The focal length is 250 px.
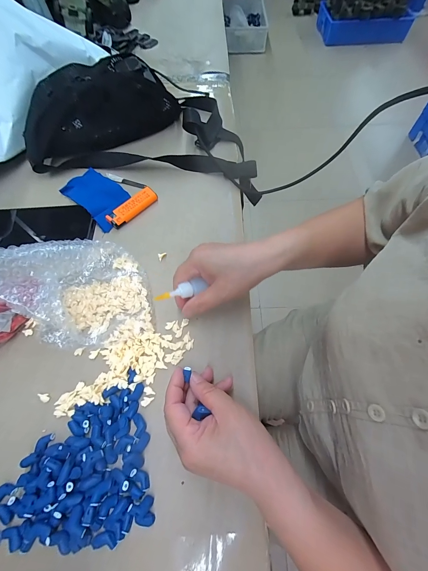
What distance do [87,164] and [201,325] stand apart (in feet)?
1.139

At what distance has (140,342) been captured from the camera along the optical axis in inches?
11.56

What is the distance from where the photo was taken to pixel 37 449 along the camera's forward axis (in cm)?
24.8

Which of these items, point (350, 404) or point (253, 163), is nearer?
point (350, 404)

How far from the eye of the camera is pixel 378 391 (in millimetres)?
194

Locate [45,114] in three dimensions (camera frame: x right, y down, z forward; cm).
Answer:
(-26.8, -27.2, 40.4)

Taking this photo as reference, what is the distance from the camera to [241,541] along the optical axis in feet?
0.723

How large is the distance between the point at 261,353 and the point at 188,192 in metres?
0.282

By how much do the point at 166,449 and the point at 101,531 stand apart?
3.10 inches

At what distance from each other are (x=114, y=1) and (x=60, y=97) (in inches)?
20.52

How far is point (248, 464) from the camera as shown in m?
0.194

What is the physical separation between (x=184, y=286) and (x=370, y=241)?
21.8cm

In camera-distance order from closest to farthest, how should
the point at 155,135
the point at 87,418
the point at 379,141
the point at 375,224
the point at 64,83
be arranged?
1. the point at 87,418
2. the point at 375,224
3. the point at 64,83
4. the point at 155,135
5. the point at 379,141

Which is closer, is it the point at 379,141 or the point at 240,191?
the point at 240,191

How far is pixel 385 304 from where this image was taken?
201mm

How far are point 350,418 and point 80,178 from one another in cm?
48.2

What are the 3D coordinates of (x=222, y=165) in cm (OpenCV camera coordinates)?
(1.4, -19.4, 41.1)

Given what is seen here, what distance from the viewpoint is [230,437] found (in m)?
0.203

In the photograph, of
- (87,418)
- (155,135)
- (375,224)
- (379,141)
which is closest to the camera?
(87,418)

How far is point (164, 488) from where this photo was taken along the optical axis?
0.237 metres

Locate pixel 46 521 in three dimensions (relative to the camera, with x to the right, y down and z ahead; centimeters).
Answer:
(-14.6, 20.5, 22.1)

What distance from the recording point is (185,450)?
0.661 ft

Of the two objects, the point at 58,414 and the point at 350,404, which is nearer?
the point at 350,404
